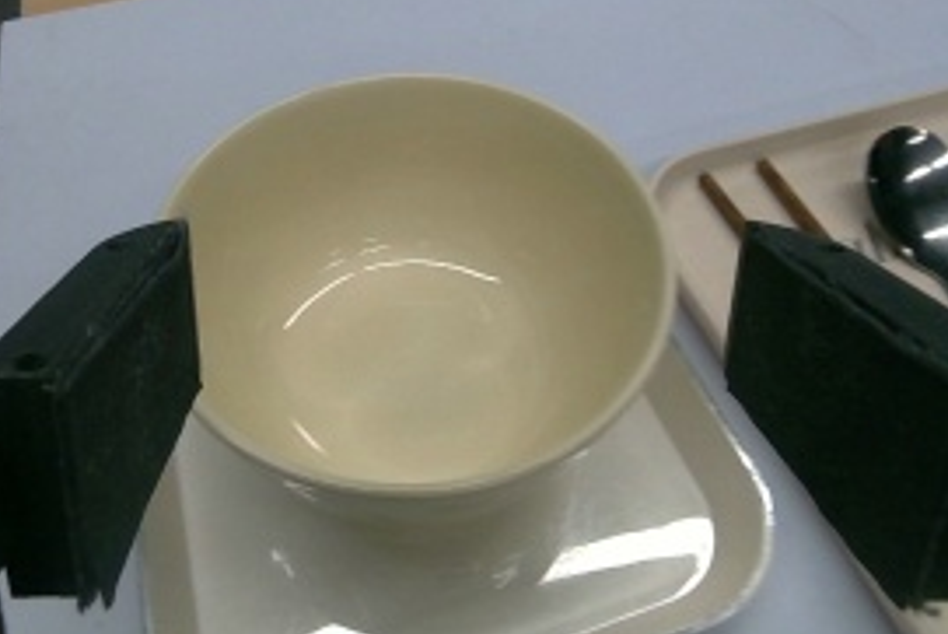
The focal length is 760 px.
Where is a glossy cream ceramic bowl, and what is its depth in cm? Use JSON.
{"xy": [435, 278], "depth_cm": 23.6}
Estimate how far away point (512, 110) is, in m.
0.210
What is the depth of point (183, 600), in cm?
18.6
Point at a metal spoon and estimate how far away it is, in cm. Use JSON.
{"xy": [918, 190], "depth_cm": 24.5}
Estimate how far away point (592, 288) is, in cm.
19.8
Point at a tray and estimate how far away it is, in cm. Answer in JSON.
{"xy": [620, 558], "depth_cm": 19.1}
